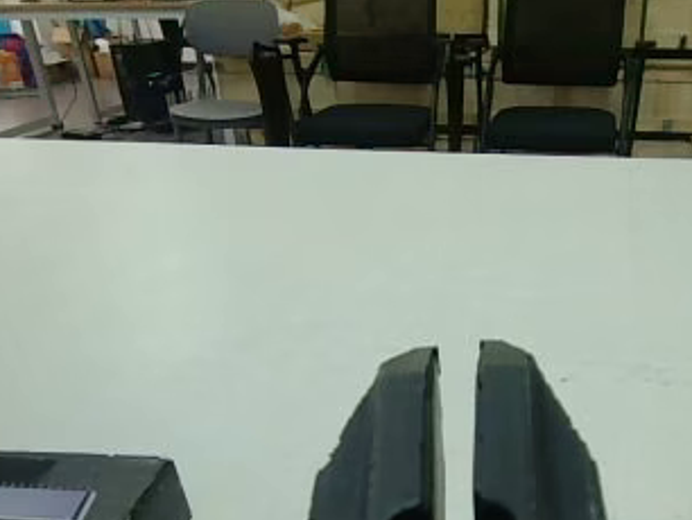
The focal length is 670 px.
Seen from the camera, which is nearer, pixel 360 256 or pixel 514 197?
pixel 360 256

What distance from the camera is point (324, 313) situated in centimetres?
36.6

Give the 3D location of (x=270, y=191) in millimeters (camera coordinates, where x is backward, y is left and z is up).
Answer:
(-574, 59, 53)

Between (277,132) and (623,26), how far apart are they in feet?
4.442

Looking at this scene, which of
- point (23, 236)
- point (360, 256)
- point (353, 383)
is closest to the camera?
point (353, 383)

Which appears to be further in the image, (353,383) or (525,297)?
(525,297)

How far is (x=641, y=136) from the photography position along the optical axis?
2.697 meters

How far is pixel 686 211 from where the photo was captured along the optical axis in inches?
18.89

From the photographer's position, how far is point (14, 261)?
0.464 meters

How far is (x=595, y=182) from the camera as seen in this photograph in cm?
55.8

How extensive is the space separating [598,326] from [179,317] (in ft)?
0.722

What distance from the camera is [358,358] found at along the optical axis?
320 mm

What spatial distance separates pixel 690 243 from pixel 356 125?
2029 millimetres

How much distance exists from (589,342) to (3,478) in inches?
9.72

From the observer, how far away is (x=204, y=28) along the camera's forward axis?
2.742 meters

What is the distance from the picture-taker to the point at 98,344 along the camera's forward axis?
0.352m

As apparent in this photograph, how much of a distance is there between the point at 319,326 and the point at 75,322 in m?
0.129

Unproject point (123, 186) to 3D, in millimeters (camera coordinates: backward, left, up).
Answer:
(-607, 179, 56)

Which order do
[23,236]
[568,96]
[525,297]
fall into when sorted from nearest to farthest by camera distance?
1. [525,297]
2. [23,236]
3. [568,96]

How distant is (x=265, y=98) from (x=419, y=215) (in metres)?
2.064

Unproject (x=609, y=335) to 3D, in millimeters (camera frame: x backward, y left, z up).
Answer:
(-320, -131, -36)

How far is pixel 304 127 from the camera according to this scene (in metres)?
2.474

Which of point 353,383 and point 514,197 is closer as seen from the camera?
point 353,383
